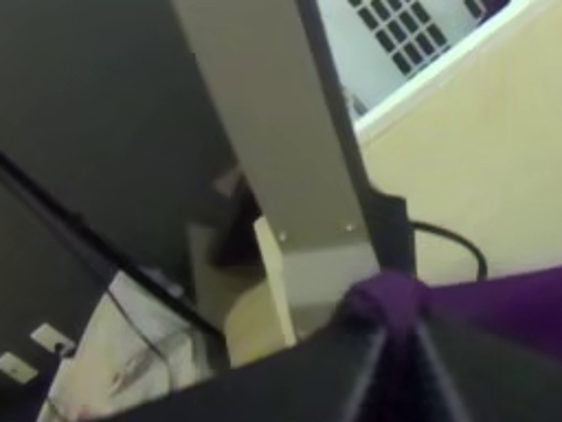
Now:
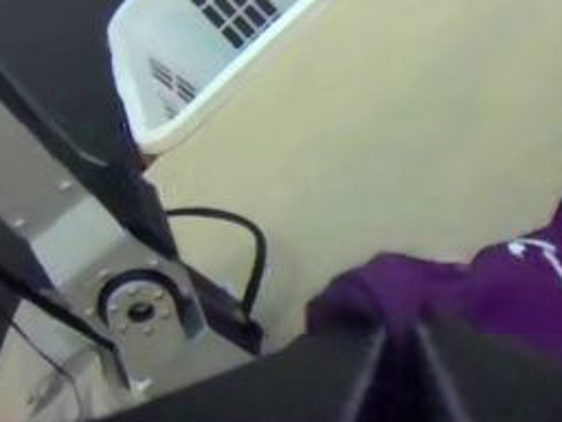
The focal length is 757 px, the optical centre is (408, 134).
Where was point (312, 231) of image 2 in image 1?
[523, 252]
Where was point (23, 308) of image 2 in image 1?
[118, 283]
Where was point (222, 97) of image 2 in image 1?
[410, 105]
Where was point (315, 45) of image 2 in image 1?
[512, 61]
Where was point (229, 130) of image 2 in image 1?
[419, 140]
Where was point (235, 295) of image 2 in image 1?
hidden
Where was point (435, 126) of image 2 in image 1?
out of view
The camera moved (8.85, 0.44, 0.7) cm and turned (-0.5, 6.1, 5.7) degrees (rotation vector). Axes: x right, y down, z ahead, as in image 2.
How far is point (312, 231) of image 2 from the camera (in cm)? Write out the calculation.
Same point in image 1: (523, 252)
Lens distortion: small
Corrected for the turn = (523, 252) rotated by (0.5, -6.1, -5.7) degrees = (452, 236)
Shift in x = 452 − 312 = 140 px
Pixels from centre = 452 − 408 = 44 px
Depth = (focal length × move right − pixels from centre × move ahead) ÷ shift = (757 × 8.85 − 44 × 0.7) ÷ 140 = (6699.45 − 30.8) ÷ 140 = 6668.65 ÷ 140 = 47.6 cm
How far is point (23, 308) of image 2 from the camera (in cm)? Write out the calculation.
Same point in image 1: (118, 283)
Lens distortion: too large to triangulate
Depth ≈ 167.1 cm
